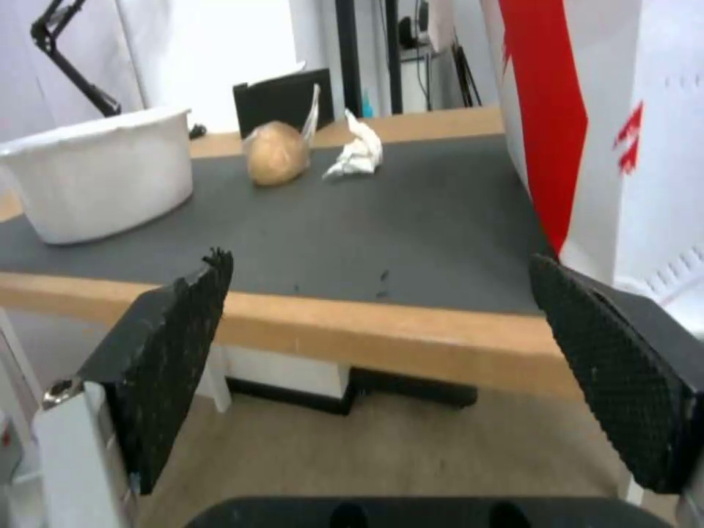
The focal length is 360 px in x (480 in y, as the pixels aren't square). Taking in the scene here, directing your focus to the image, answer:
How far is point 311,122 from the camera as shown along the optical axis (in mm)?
622

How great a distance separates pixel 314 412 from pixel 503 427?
0.644 metres

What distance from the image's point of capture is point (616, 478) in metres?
0.989

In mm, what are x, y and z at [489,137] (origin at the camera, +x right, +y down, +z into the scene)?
(212, -144, 550)

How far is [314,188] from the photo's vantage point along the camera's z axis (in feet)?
1.531

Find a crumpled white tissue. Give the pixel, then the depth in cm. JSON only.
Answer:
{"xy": [358, 155], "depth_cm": 49.0}

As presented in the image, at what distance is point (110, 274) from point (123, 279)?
2.8 centimetres

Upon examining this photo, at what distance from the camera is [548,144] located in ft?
0.663

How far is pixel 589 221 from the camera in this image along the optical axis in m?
0.186

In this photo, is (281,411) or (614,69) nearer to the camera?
(614,69)

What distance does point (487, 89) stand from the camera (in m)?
2.821

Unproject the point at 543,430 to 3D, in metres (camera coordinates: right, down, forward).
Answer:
(0.605, 0.405, 1.122)

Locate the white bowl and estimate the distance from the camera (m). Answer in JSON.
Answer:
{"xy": [102, 179], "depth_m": 0.410}

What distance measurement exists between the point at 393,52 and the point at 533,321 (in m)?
1.434

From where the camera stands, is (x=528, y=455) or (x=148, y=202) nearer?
(x=148, y=202)

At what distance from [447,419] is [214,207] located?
0.998m

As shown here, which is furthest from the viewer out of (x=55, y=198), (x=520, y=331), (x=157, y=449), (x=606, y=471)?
(x=606, y=471)

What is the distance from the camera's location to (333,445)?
118.0cm

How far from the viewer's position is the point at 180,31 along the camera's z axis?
975 mm
